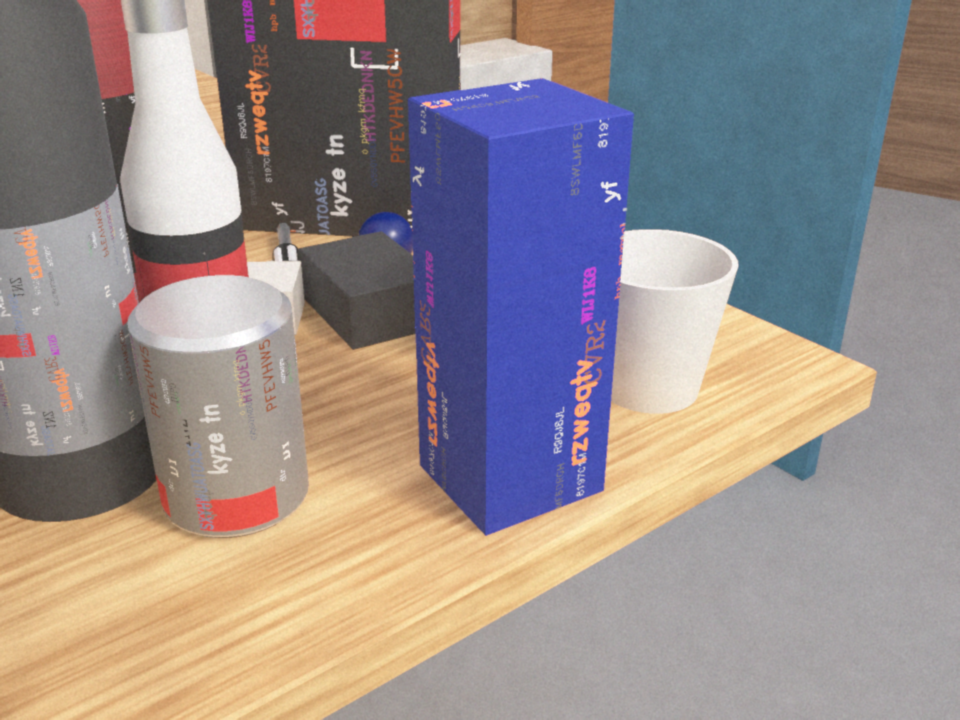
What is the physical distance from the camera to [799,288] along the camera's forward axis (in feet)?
5.94

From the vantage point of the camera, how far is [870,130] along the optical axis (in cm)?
160.8

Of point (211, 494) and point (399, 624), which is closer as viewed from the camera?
point (399, 624)

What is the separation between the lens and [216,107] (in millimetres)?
1158

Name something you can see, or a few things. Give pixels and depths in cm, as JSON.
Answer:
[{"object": "box", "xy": [361, 288], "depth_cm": 64.7}]

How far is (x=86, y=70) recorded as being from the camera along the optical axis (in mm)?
434

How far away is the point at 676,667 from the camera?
60.35 inches

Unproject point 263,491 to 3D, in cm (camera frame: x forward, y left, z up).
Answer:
(48.1, 10.3, -6.3)

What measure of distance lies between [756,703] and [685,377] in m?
1.06

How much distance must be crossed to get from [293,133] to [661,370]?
1.232ft

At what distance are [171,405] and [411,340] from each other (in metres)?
0.24

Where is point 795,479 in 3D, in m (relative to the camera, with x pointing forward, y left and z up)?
(1.953, -0.610, -0.231)

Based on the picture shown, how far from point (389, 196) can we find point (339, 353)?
0.20 meters

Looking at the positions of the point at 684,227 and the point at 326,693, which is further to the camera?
the point at 684,227

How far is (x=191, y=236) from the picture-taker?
0.53m

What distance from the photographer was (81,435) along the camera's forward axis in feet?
1.59

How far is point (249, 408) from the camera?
0.46 metres
